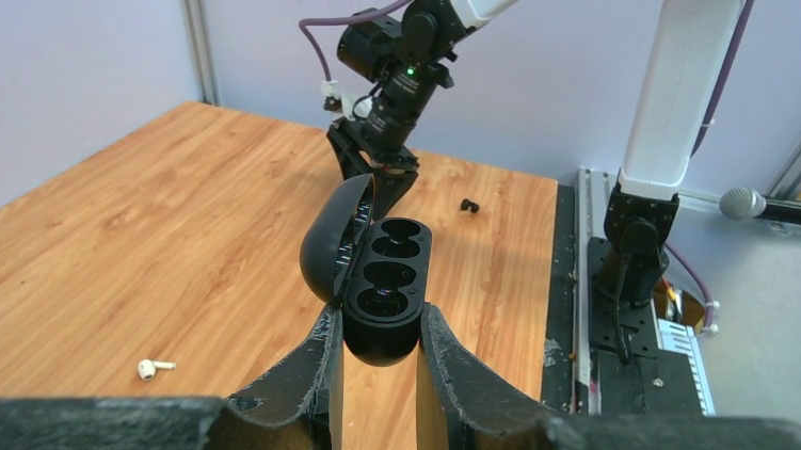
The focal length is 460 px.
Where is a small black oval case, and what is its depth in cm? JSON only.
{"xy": [363, 258], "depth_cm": 14.2}
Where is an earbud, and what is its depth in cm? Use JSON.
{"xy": [149, 367], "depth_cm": 42.5}
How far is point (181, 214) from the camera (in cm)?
61.5
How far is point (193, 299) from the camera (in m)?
0.504
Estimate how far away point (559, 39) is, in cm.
68.9
